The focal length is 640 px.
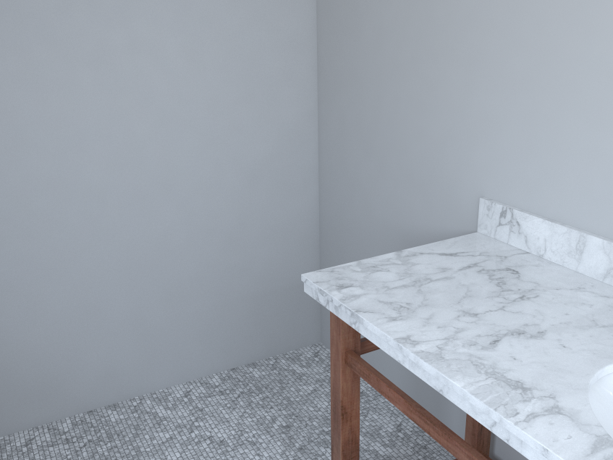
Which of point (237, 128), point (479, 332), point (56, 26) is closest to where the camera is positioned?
point (479, 332)

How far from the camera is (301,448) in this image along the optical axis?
2.37 meters

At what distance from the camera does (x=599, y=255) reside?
162cm

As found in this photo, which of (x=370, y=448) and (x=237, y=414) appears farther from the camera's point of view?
(x=237, y=414)

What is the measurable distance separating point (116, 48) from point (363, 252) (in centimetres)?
122

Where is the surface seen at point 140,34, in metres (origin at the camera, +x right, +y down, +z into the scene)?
(-0.60, -0.70, 2.29)

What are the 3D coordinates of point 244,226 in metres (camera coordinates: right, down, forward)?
(-0.26, -0.02, 2.72)

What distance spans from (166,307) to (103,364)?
1.10 ft

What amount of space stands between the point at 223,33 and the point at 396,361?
1442 mm

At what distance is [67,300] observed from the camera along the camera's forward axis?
243cm

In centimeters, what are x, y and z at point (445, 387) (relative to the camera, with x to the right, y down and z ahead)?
(27, 30, 125)

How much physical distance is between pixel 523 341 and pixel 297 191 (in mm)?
1584

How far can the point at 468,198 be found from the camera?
202 cm

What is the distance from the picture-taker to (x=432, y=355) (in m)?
1.31

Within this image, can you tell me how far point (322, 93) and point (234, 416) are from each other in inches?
53.8

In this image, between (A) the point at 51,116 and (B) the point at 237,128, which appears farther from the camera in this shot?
(B) the point at 237,128

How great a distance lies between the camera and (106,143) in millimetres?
2338

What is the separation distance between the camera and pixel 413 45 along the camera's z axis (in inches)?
83.3

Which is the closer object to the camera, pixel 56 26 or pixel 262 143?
pixel 56 26

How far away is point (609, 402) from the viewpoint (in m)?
1.24

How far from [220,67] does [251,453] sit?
1.46 meters

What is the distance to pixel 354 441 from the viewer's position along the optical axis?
1774 mm

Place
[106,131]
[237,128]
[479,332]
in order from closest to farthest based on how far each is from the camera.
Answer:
[479,332]
[106,131]
[237,128]
